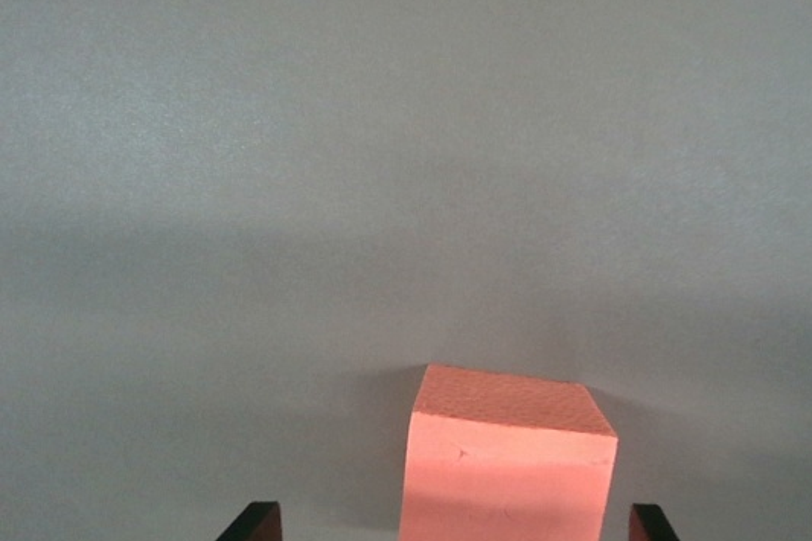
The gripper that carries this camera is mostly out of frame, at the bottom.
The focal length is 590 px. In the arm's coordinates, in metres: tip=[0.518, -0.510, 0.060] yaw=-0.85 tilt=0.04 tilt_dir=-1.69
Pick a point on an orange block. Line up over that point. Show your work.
Orange block: at (503, 499)
Spot straight below the gripper: (455, 535)
Gap right in the picture ~ 0.013 m
Gap up in the picture ~ 0.011 m
Picture right, in the arm's axes = (cos(yaw), sin(yaw)) = (cos(-0.85), sin(-0.85)) = (0.660, -0.751)
Picture up, in the arm's axes = (-sin(yaw), cos(yaw)) = (0.751, 0.660)
Move = gap right * picture right + gap up * picture up = 0.013 * (0.660, -0.751) + 0.011 * (0.751, 0.660) = (0.017, -0.003) m
New position = tip + move = (0.518, -0.510) + (0.017, -0.003) = (0.535, -0.513) m
Distance to move = sqrt(0.017**2 + (-0.003)**2) = 0.017 m
Lined up before the move (within 0.02 m)? 0.017 < 0.02, so yes
